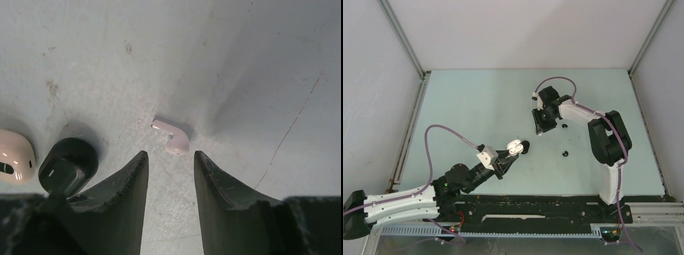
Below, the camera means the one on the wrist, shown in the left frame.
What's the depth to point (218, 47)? Measured from the camera, point (218, 47) is 12.9 centimetres away.
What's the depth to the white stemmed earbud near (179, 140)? Measured from the camera, the white stemmed earbud near (179, 140) is 16.4 centimetres away.
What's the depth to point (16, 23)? Measured from the camera, point (16, 23) is 15.2 centimetres away.
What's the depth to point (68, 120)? Measured from the camera, point (68, 120) is 18.2 centimetres away.
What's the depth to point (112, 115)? Measured from the camera, point (112, 115) is 16.9 centimetres away.
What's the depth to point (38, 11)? Measured from the camera, point (38, 11) is 14.4 centimetres away.
